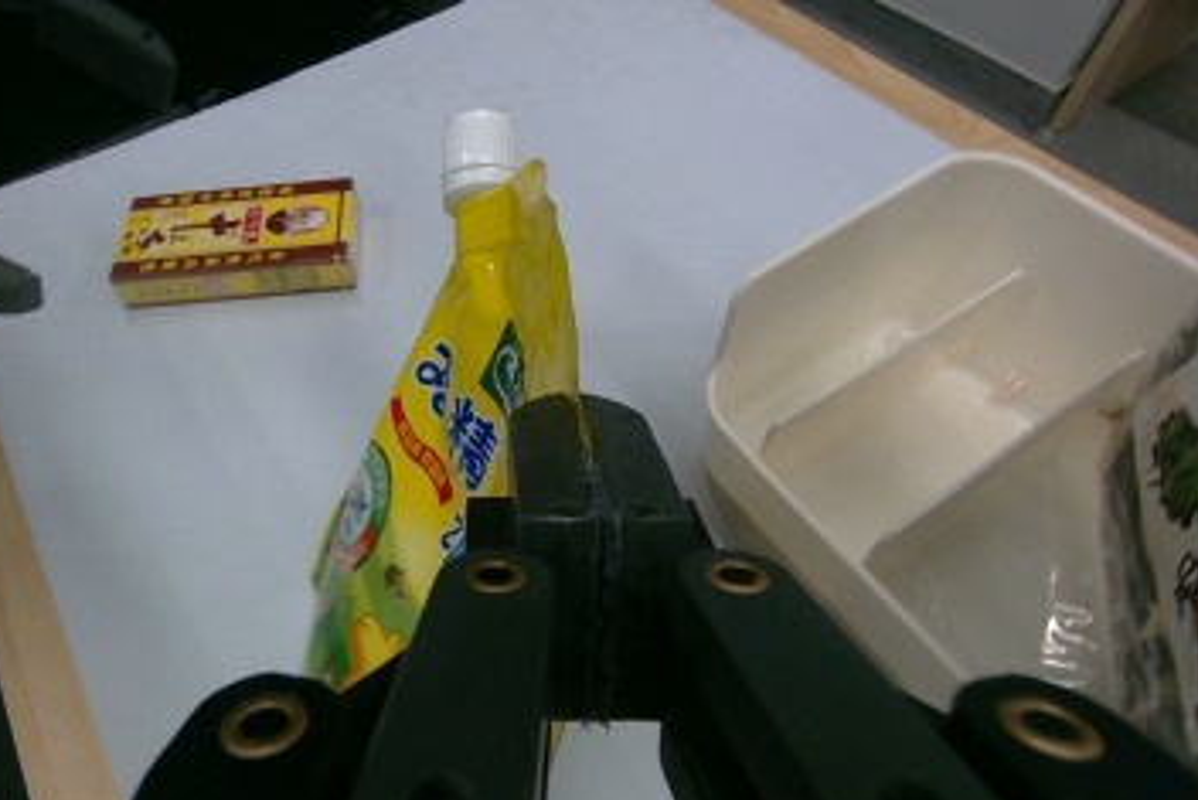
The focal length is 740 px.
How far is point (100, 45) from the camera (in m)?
0.223
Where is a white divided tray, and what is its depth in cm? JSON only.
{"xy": [941, 345], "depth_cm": 28.5}
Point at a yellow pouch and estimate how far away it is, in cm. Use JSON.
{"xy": [495, 352], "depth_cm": 15.4}
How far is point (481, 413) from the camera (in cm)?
16.2
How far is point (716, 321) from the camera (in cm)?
35.2
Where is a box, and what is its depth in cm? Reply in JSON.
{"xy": [239, 243], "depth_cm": 37.0}
